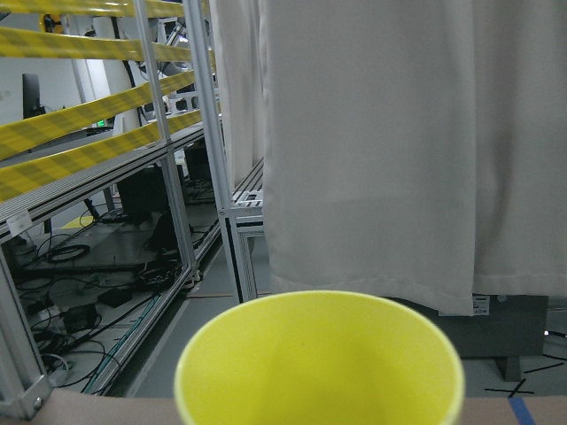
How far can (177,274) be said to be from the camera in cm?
225.9

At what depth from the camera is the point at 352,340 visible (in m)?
0.14

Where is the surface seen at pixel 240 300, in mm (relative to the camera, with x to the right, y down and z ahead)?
(-105, 211, 1004)

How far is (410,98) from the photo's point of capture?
2.515ft

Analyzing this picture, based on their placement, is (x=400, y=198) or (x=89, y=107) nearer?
(x=400, y=198)

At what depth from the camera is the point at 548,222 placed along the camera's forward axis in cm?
81.9

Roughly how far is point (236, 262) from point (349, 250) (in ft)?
0.87

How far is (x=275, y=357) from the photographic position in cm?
14.5

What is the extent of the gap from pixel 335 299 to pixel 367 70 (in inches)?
27.89

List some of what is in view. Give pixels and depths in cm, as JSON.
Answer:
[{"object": "yellow cup", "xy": [319, 363], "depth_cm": 14.8}]

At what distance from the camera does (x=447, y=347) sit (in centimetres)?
11.5

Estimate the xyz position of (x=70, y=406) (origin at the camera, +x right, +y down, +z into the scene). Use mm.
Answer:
(-179, 162, 344)

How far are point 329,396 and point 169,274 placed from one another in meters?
2.20

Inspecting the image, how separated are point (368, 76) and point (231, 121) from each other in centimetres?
38.1

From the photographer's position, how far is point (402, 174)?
0.83 m

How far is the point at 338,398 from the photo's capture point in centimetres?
15.2

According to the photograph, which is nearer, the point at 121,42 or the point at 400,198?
the point at 400,198

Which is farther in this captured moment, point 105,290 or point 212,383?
point 105,290
